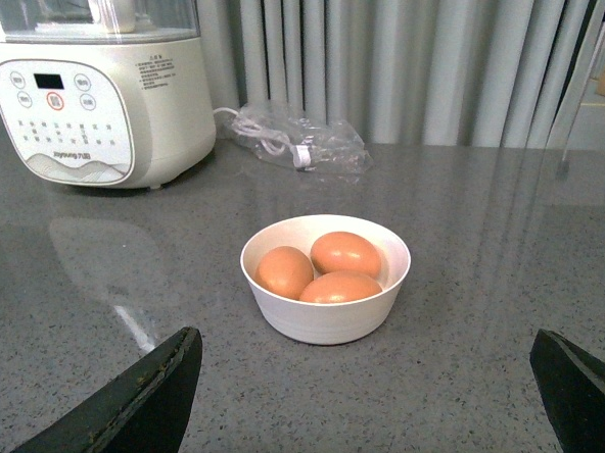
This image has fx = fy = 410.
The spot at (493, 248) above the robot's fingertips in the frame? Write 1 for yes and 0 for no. 1.
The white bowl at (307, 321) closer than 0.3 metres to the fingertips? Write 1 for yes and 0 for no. 1
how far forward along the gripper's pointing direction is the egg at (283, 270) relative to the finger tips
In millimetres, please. 161 millimetres or so.
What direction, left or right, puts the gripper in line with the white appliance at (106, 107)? Left, no doubt.
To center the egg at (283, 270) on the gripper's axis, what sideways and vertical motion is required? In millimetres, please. Aligning the claw with the egg at (283, 270) in the end effector's frame takes 38 millimetres to the left and 84 millimetres down.
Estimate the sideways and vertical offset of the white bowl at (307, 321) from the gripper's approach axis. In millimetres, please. Move the gripper 21 millimetres to the left and 96 millimetres down.
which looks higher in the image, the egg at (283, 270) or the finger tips The egg at (283, 270) is higher in the image.
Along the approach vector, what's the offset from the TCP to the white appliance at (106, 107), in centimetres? I'd say 35.6 centimetres.
